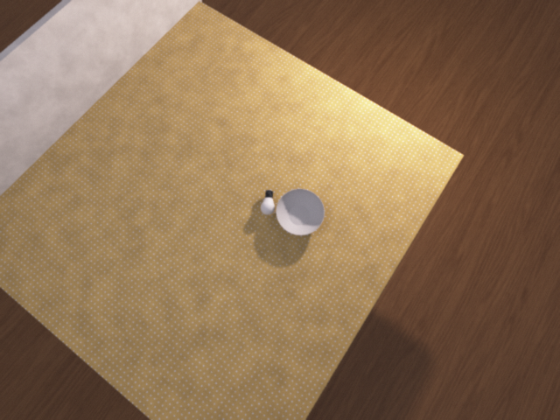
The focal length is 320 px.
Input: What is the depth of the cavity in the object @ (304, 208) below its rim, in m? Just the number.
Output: 0.043
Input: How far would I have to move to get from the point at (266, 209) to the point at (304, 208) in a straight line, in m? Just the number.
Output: 0.125
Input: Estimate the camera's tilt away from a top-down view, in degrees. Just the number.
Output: 17
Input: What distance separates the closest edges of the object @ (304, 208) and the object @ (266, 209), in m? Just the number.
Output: 0.011
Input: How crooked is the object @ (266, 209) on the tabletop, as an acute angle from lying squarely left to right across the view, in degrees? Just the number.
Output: 85
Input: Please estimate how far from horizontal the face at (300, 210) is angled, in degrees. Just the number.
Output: 1
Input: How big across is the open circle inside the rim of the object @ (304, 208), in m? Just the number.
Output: 0.142
